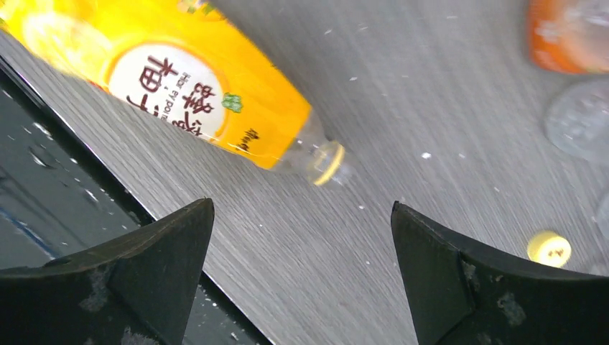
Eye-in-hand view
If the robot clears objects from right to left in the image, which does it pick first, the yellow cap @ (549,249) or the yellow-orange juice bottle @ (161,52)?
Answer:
the yellow cap
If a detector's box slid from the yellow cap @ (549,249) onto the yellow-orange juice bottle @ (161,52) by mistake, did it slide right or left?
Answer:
left
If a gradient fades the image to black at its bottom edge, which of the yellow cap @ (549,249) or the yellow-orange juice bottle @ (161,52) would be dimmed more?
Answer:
the yellow cap
